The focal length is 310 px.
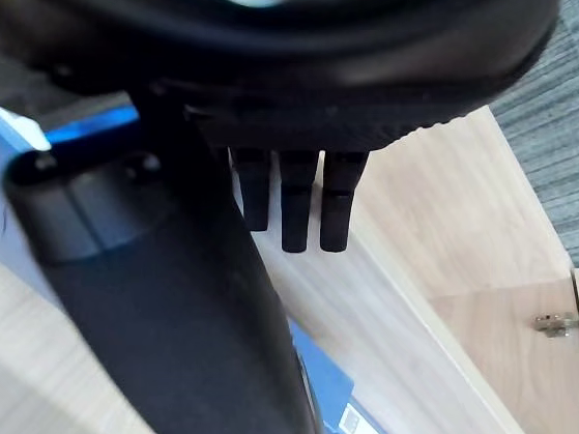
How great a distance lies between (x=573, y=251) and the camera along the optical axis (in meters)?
0.579

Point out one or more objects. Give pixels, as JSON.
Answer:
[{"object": "blue folder", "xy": [323, 383]}]

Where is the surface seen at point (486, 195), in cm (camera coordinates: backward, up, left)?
(-52.6, 3.7, -33.4)

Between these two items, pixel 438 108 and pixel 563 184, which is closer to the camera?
pixel 438 108

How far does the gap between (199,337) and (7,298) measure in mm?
404

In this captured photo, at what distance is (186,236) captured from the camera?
5.1 centimetres

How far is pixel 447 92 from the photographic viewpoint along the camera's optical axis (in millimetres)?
63

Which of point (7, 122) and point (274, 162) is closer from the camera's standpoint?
point (274, 162)

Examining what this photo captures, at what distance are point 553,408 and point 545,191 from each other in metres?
0.353

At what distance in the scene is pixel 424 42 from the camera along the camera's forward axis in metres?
0.053

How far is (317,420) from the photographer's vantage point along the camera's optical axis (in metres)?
0.084

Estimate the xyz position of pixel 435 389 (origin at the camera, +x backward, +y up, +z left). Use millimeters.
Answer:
(-222, -123, -104)

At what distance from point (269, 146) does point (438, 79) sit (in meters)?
0.043

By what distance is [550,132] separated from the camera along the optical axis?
50.0cm

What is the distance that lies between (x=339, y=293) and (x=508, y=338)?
0.471 meters

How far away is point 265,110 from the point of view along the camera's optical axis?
62 millimetres

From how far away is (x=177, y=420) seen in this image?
61mm

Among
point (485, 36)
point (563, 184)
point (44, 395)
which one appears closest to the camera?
point (485, 36)
